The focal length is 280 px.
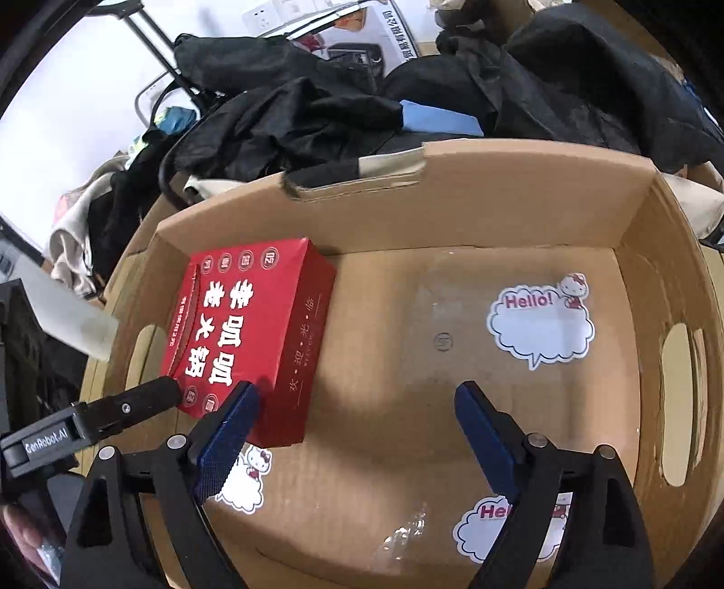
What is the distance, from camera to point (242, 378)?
0.127m

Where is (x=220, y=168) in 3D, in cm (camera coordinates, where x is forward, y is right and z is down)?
(31.0, -18.6, -18.8)

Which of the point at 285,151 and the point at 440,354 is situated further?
the point at 285,151

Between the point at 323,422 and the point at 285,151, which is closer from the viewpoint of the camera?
the point at 323,422

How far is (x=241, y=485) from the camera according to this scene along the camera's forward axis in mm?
138

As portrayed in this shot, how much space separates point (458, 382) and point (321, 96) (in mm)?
307

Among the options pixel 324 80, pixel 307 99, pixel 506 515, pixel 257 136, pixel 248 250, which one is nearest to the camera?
pixel 506 515

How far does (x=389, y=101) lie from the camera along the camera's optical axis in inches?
9.21

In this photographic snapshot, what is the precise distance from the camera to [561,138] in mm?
121

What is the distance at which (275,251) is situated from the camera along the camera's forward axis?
14.9 cm

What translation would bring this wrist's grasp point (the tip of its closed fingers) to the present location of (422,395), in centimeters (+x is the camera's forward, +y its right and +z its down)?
(0.1, 3.1, 0.7)

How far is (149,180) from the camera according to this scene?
0.372m

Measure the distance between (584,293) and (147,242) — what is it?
57.7 cm

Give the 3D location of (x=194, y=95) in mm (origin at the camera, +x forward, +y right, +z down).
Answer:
(335, -302, -392)

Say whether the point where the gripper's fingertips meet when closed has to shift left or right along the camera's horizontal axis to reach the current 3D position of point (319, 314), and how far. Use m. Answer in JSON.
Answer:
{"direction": "left", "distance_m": 0.023}

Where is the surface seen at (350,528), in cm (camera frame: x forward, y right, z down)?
(11.0, -0.4, 11.4)

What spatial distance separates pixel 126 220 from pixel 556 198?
0.595m

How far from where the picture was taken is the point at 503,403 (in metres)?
0.115

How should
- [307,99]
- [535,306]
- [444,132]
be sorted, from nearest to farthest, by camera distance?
[535,306], [307,99], [444,132]

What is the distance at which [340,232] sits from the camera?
0.156 m

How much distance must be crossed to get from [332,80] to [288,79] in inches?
2.92

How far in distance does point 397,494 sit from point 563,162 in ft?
0.554

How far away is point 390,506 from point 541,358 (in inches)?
4.15

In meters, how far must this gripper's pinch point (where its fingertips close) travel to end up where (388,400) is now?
0.019

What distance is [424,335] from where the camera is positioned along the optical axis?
0.142 m

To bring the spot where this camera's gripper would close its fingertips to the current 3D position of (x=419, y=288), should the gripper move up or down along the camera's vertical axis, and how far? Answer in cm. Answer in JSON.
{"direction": "up", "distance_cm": 4.7}
